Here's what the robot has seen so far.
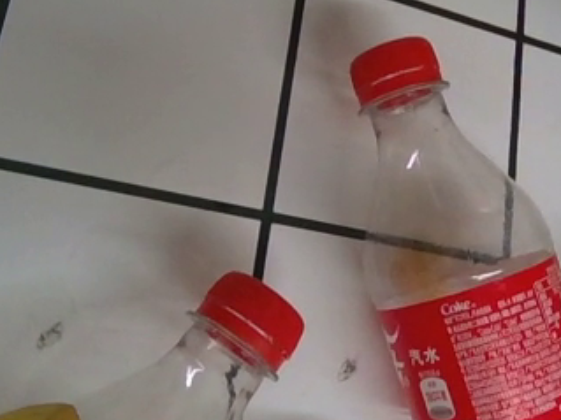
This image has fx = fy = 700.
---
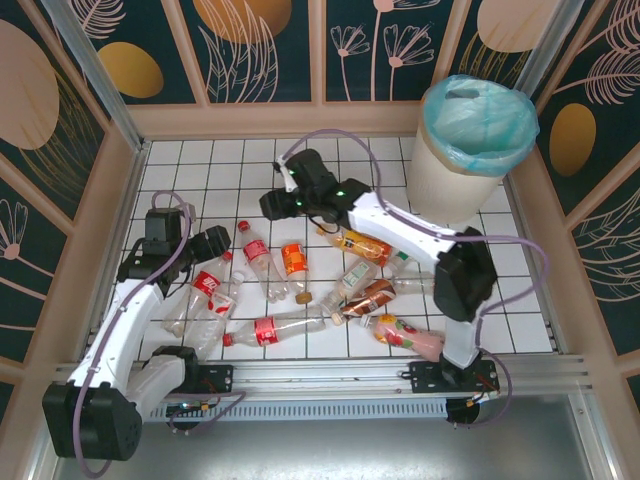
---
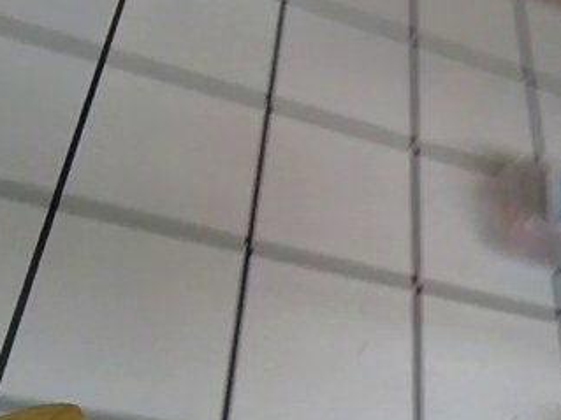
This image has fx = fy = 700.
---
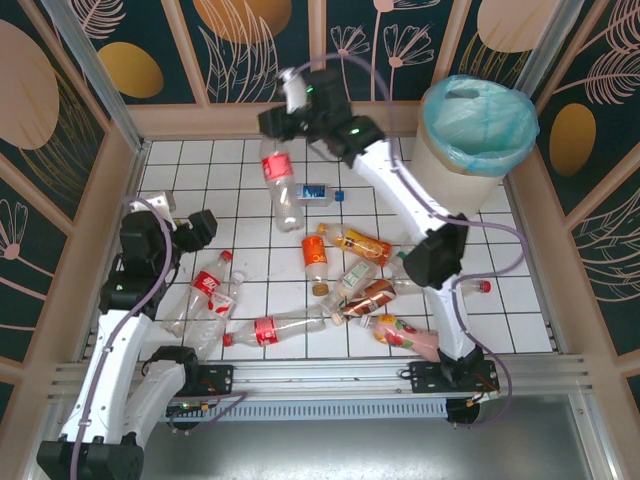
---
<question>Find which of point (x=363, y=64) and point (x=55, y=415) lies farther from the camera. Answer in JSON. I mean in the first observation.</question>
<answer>{"answer": "point (x=363, y=64)"}</answer>
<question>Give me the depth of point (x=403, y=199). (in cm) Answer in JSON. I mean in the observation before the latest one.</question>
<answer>{"answer_cm": 42.3}</answer>
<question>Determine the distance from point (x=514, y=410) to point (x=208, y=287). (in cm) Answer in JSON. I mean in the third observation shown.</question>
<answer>{"answer_cm": 18.0}</answer>
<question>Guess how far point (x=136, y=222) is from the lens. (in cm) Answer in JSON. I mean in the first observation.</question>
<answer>{"answer_cm": 23.6}</answer>
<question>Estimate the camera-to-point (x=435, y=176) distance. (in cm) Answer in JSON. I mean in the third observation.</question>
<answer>{"answer_cm": 44.0}</answer>
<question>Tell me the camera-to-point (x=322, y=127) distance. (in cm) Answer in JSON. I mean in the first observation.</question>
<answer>{"answer_cm": 26.0}</answer>
